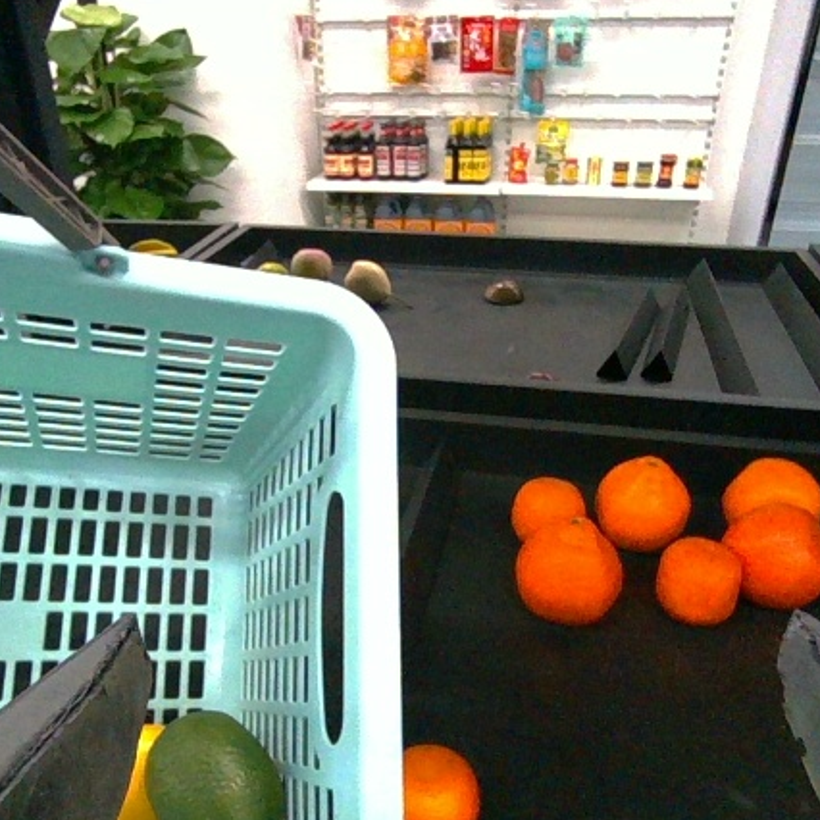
How far should the end effector advance along its axis to be level with the basket near <52, 443>?
A: 53.7 cm
B: 16.9 cm
C: 30.1 cm

C: 30.1 cm

Should you shift left or right to be lined up with the basket near <52, 443>?
A: left
B: right

A: left

